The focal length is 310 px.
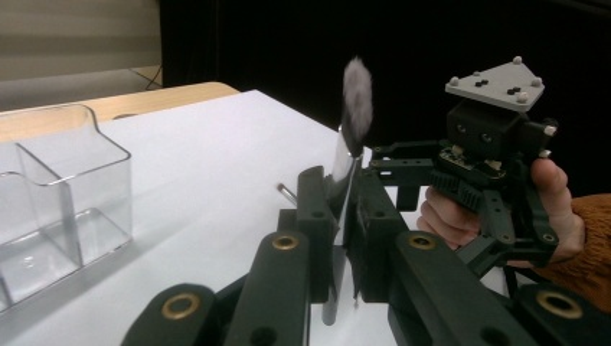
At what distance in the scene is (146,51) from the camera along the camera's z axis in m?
1.615

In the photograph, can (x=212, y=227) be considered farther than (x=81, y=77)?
No

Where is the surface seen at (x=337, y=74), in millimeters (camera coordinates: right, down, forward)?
(111, -346, 1096)

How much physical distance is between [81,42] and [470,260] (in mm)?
1692

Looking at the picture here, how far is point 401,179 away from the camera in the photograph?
0.239 metres

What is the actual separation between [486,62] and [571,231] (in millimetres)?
741

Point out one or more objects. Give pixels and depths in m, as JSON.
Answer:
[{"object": "brush", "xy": [343, 179], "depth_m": 0.084}]

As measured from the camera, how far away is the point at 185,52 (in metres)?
1.326

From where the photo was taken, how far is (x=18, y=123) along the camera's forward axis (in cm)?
20.2

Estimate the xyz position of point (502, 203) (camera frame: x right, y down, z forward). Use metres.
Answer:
(0.124, 0.020, 0.197)

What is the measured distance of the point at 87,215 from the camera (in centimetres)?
21.1

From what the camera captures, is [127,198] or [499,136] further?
[127,198]

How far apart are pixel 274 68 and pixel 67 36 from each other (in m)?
0.872

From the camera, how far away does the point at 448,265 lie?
2.44 inches

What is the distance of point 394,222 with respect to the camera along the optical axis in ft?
0.245

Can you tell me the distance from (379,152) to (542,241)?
0.131 metres

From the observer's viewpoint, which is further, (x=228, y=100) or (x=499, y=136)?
(x=228, y=100)

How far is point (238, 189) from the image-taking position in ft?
1.174
